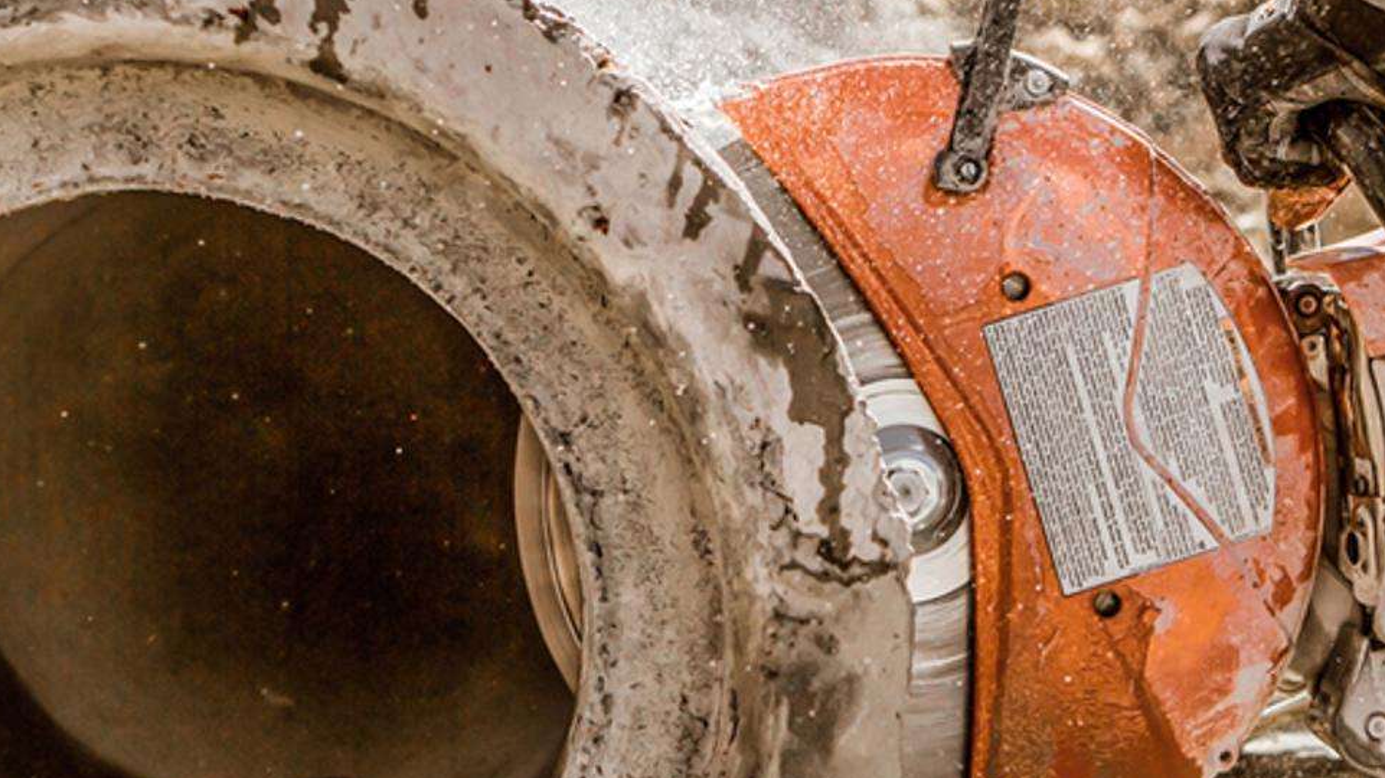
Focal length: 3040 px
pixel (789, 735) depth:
3.3ft
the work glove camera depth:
4.2ft
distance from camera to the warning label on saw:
4.0ft
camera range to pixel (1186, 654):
4.1ft
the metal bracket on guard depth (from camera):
4.0ft
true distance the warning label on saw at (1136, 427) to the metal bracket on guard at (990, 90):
0.5ft
